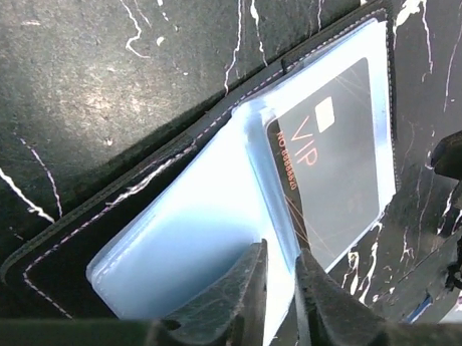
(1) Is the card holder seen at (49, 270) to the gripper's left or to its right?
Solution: left
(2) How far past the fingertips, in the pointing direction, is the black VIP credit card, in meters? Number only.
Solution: 0.031
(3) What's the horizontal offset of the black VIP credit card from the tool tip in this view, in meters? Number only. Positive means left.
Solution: -0.016
